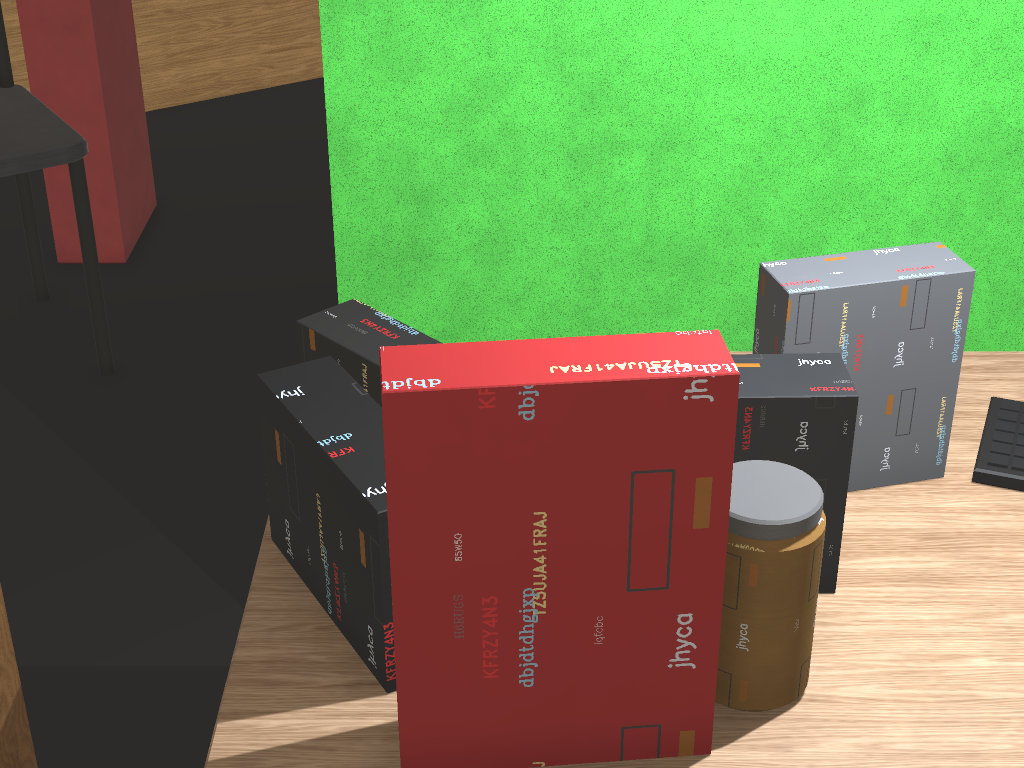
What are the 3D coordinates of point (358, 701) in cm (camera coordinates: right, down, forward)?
(-10.3, 21.3, 104.4)

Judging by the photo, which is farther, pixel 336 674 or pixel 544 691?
pixel 336 674

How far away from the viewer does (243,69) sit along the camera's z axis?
4375 mm

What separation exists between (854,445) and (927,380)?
0.251 ft

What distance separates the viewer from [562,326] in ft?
5.934

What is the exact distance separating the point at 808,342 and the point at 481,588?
393 millimetres

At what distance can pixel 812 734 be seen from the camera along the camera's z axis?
101.4 centimetres

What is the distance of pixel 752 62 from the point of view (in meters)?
1.654

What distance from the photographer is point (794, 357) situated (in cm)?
111.2

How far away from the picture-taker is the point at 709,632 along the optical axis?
37.33 inches

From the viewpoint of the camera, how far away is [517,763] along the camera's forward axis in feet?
3.228

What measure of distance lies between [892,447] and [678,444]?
1.410 ft

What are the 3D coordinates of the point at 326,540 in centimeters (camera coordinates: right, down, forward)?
(-12.9, 10.9, 108.4)

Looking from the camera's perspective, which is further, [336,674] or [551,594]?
[336,674]

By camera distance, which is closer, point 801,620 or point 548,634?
point 548,634

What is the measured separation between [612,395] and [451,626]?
178 millimetres

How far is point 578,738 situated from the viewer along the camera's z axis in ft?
3.212
